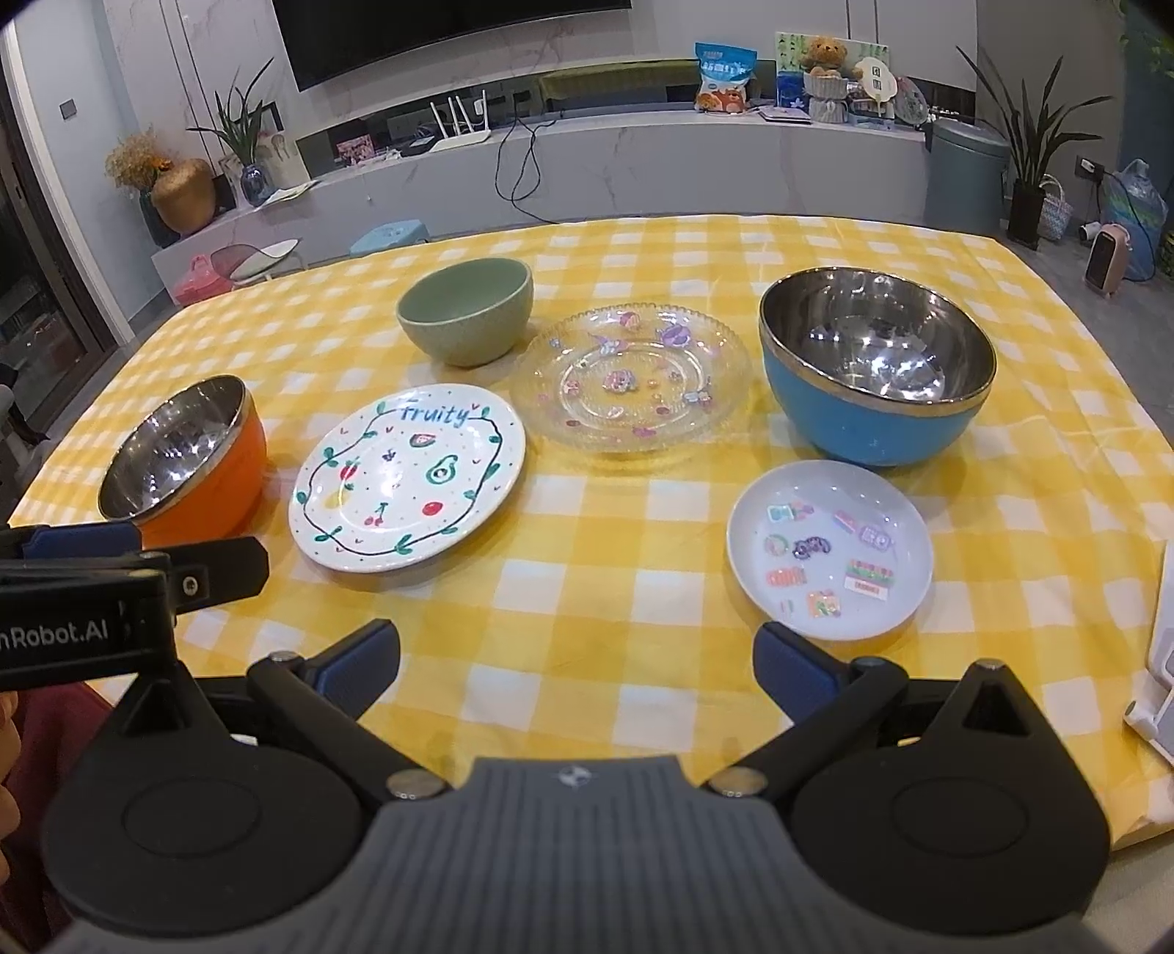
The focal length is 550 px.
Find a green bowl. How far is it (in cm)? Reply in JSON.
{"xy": [478, 323], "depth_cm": 33.0}
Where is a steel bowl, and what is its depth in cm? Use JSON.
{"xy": [878, 369], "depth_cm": 25.8}
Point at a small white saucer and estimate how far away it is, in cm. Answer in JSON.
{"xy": [829, 548], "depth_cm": 23.2}
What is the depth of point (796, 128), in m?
1.244
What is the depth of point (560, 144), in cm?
141.5
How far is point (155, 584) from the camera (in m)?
0.094
